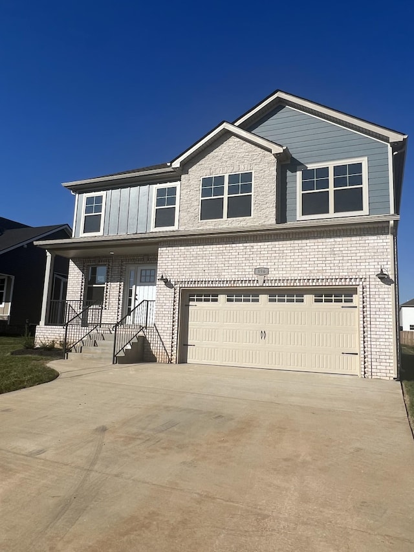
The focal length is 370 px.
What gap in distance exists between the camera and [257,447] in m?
4.48

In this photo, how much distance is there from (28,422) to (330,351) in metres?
7.70

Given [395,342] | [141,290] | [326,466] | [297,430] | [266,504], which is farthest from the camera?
[141,290]

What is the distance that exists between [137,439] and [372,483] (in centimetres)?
273

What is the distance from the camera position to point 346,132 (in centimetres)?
1156

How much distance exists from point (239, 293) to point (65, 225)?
2016cm

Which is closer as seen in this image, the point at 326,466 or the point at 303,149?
the point at 326,466

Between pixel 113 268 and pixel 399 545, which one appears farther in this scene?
pixel 113 268

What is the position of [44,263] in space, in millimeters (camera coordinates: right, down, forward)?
(-11249, -895, 25844)

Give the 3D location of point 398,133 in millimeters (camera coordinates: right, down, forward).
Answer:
(5500, -4081, 10719)

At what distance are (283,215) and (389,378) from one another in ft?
18.2

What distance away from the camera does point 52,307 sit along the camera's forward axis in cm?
1628

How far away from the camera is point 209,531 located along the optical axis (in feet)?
8.98

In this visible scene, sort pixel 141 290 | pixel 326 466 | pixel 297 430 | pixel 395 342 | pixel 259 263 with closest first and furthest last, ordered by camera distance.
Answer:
pixel 326 466
pixel 297 430
pixel 395 342
pixel 259 263
pixel 141 290

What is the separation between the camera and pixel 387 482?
142 inches

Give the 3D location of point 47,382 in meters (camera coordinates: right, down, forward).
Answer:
(-3.50, 2.34, 8.20)

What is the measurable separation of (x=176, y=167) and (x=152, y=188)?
1436 millimetres

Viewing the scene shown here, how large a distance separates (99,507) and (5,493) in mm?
907

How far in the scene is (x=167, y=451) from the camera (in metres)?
4.32

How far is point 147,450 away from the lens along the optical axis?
435 centimetres

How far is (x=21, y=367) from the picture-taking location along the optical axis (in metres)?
9.90

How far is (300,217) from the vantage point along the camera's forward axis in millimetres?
11531

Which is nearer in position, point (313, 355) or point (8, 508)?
point (8, 508)
